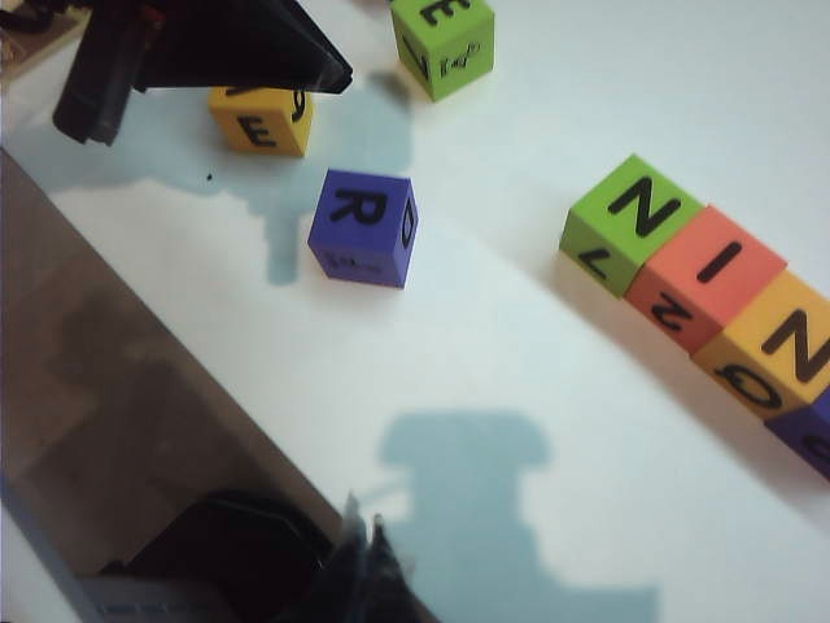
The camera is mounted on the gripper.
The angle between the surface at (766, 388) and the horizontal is 90 degrees.
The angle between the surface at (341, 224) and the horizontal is 1 degree.
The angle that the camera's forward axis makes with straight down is 21 degrees.
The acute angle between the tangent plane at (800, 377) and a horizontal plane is 2 degrees.
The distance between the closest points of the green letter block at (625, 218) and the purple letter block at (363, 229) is 8.8 centimeters.
